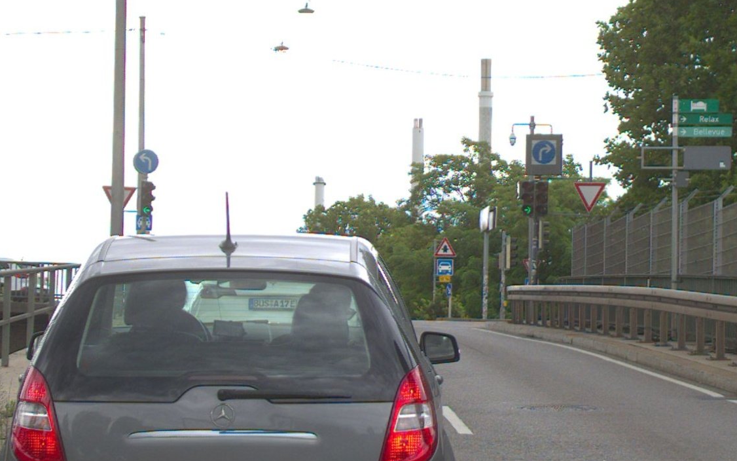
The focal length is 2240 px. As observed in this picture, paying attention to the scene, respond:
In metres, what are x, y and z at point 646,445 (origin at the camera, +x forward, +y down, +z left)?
(17.09, 1.63, -2.12)

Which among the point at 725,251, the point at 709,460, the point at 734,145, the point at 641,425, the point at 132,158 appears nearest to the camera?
the point at 709,460

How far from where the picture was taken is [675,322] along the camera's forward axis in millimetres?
35699

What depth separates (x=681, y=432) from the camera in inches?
724

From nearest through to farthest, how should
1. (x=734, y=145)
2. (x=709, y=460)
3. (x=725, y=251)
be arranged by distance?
(x=709, y=460) < (x=725, y=251) < (x=734, y=145)

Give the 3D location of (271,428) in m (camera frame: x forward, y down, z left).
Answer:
(7.90, 0.69, 0.34)

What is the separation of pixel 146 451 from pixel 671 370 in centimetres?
2022

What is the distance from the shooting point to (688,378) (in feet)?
86.1

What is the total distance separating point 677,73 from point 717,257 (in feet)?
24.6

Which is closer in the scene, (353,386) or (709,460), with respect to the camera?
(353,386)

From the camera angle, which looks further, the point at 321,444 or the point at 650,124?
the point at 650,124

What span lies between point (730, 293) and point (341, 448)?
949 inches

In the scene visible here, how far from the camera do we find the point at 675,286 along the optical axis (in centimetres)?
3578

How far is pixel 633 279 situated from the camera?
39975 millimetres

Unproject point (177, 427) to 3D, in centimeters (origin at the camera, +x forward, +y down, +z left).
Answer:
(788, 69, 67)

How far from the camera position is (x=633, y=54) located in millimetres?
43221

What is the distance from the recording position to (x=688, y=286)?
34714mm

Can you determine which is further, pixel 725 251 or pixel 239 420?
pixel 725 251

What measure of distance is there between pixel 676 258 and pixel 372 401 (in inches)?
1175

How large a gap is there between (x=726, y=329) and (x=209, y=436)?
80.3ft

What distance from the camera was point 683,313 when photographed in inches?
1242

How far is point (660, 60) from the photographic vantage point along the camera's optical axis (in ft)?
140

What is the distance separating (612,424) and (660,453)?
102 inches
